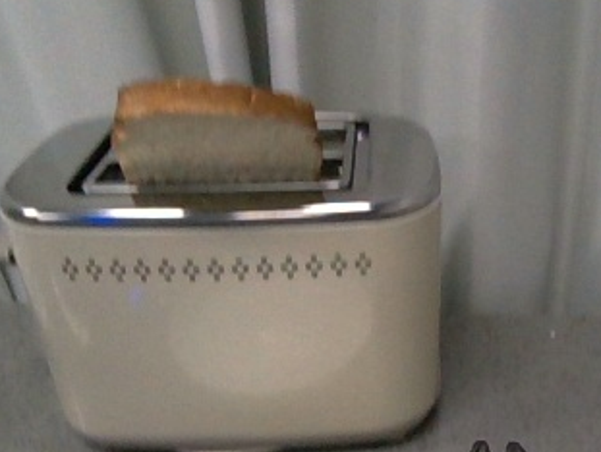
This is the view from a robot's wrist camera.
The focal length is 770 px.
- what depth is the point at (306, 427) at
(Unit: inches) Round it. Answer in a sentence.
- Measured from the camera, the point at (306, 427) is 19 inches away.
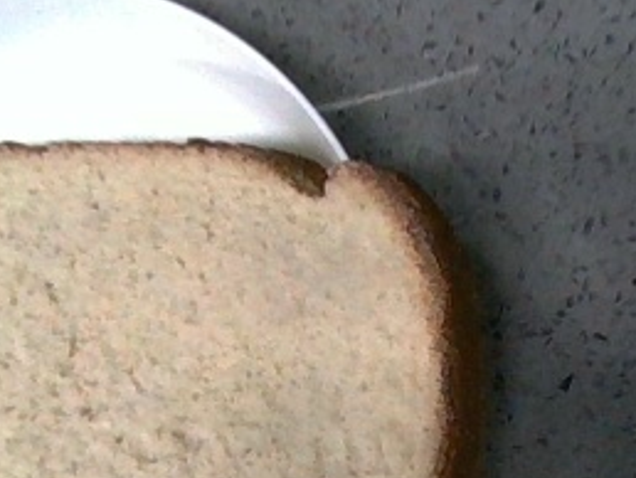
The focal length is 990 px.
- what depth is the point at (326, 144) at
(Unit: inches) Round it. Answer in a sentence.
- Measured from the camera, the point at (326, 144) is 8 inches away.
